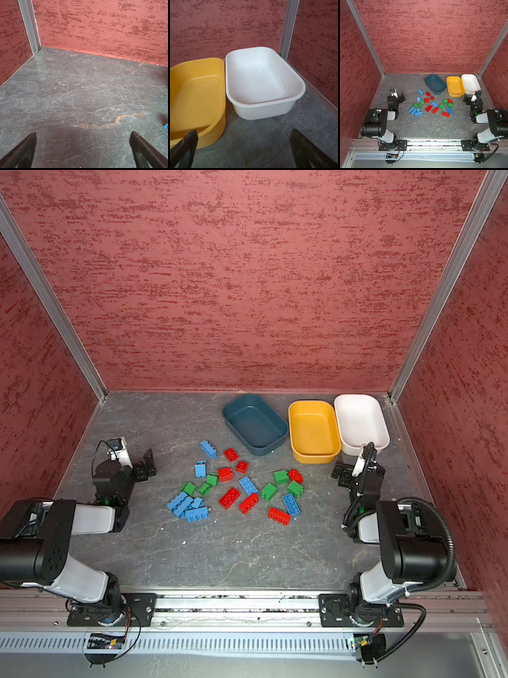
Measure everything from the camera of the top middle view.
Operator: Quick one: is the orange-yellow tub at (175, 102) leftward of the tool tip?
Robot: Yep.
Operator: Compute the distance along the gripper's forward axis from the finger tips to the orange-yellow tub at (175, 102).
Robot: 15 cm.
